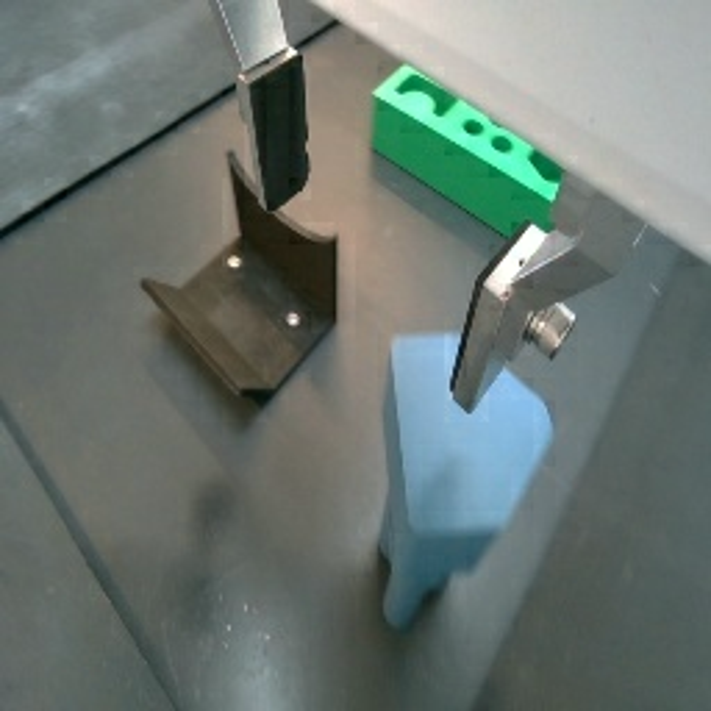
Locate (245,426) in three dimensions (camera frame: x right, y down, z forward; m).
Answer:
(-0.077, 0.041, 0.331)

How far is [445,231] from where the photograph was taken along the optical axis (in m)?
0.434

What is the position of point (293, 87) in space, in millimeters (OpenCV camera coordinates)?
(-18, -67, 144)

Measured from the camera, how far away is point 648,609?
225 millimetres

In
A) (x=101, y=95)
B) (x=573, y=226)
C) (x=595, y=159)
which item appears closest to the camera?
(x=595, y=159)

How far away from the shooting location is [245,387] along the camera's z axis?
1.011 ft

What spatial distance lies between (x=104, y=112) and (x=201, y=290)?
0.225 meters

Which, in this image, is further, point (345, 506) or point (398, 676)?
point (345, 506)

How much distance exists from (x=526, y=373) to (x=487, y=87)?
313mm

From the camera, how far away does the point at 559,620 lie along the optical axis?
0.819ft

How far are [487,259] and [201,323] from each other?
267mm

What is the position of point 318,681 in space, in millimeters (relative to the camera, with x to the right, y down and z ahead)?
(-17, 146, 256)

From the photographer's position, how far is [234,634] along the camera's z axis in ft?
0.874

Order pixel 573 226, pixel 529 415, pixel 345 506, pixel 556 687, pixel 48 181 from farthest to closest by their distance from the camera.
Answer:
1. pixel 48 181
2. pixel 345 506
3. pixel 556 687
4. pixel 529 415
5. pixel 573 226

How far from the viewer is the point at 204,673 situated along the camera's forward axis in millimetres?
256

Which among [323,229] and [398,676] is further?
[323,229]

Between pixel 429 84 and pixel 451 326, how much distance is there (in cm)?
22.4

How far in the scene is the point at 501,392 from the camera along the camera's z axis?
17.1 cm

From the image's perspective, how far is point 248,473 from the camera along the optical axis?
314 millimetres

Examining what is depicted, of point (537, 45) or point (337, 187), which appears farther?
point (337, 187)

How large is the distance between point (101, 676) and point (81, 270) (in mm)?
277

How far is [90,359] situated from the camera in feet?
1.161

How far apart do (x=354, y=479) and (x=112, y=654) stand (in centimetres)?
16.6
